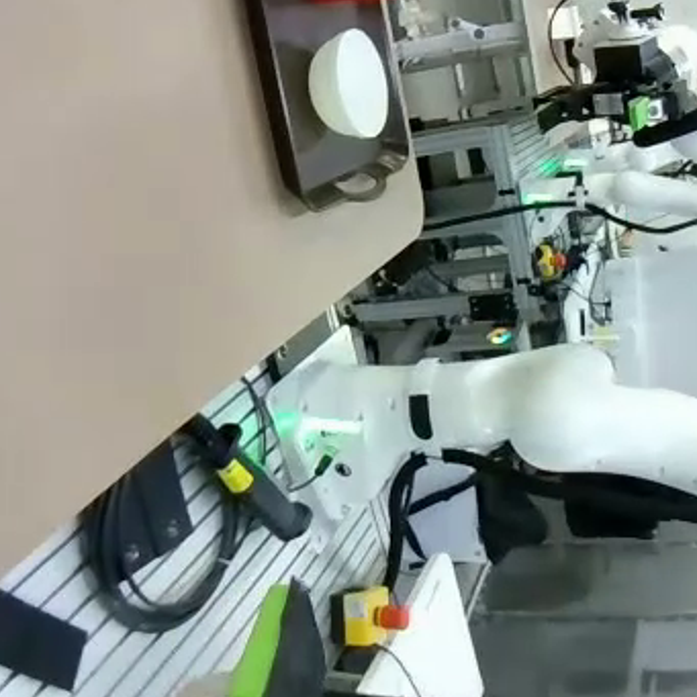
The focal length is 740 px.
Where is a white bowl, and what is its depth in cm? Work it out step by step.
Location: (348, 80)
Edge pixels: (348, 31), (348, 135)
Apparent size = 135 - 31 = 104 px
True size: about 11.1 cm
Depth = focal length * true size / apparent size = 740 * 11.1 / 104 = 79.0 cm
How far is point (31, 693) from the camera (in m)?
0.55
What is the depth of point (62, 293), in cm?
43.0
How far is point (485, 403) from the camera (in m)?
0.86
